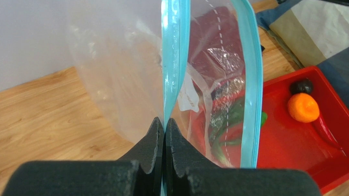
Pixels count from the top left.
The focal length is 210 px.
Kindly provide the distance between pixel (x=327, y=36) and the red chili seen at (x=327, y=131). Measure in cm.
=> About 27.2 centimeters apart.
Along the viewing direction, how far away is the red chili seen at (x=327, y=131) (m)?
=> I'd estimate 0.621 meters.
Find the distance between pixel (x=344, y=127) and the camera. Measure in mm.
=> 601 millimeters.
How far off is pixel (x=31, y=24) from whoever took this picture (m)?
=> Approximately 0.401 meters.
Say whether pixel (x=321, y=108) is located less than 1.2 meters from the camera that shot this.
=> yes
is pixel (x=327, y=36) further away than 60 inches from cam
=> no
